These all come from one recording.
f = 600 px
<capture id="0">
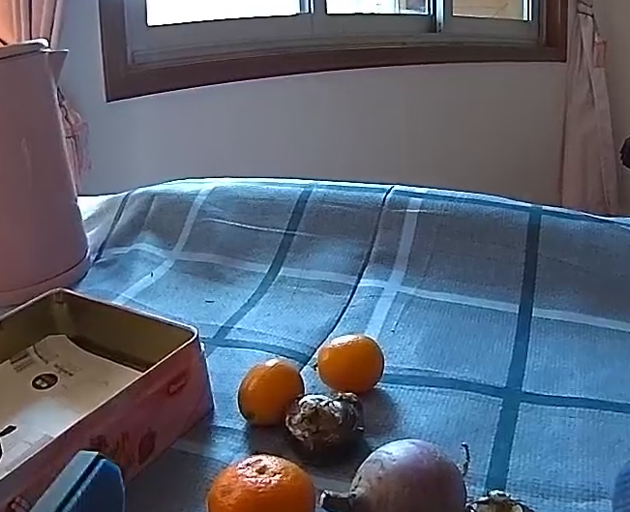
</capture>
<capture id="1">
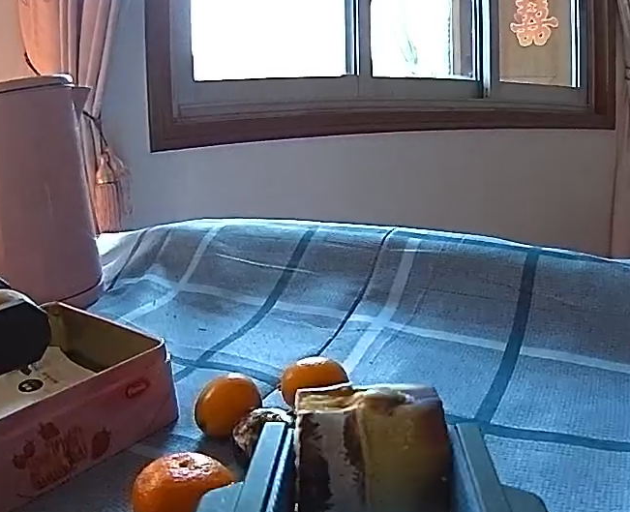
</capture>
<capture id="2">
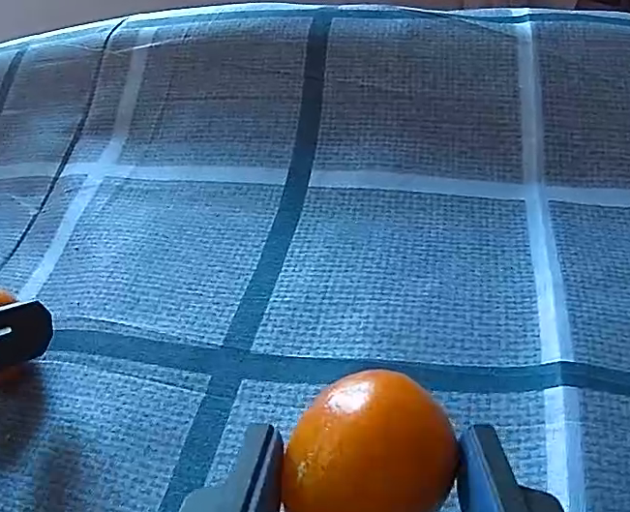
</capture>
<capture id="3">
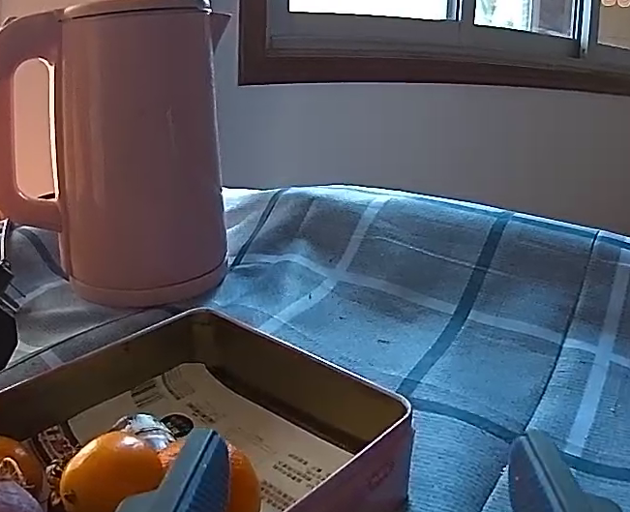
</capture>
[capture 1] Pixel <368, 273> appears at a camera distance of 505 millimetres.
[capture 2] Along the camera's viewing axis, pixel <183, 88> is 302 millimetres out.
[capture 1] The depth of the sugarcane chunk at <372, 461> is 106 millimetres.
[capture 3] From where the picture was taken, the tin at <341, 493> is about 212 millimetres away.
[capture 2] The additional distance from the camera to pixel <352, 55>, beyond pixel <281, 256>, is 51 millimetres.
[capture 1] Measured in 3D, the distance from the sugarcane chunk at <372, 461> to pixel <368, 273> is 401 millimetres.
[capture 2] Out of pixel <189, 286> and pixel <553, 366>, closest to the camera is pixel <553, 366>.
